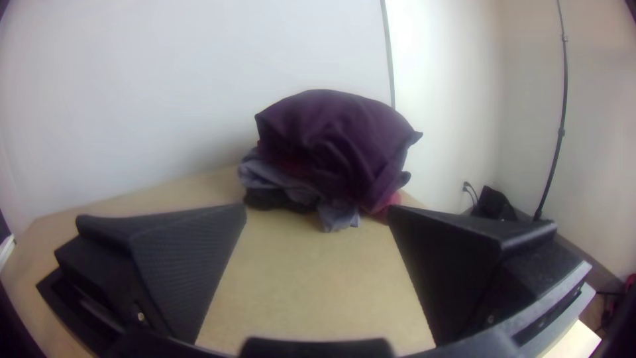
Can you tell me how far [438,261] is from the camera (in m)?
0.064

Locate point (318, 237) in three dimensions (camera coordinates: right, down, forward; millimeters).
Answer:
(0, 109, 279)

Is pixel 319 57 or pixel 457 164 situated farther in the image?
pixel 457 164

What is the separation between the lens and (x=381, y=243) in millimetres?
251

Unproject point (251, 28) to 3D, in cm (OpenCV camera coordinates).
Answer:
(-19.0, -34.8, 55.6)

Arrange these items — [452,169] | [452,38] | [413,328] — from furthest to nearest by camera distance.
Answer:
[452,169] → [452,38] → [413,328]

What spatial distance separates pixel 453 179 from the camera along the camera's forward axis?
3.520 feet

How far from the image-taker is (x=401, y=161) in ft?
0.919

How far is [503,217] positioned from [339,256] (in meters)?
1.527

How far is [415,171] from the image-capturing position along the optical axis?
94.1 centimetres

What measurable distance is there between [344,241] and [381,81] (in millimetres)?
628

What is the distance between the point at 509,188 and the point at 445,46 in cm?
110.7

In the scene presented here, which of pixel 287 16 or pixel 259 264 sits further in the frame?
pixel 287 16

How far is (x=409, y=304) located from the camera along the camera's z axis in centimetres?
16.6

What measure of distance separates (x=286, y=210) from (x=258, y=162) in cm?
8.7

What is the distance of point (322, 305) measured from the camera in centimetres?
18.3

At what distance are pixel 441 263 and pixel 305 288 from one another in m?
0.186

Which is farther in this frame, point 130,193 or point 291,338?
point 130,193

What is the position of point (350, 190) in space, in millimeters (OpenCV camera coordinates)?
(39, 48, 277)

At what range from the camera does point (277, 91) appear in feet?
2.114

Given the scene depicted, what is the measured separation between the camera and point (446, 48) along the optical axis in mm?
796

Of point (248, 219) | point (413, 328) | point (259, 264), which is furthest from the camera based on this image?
point (248, 219)

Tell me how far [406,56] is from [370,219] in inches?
26.93
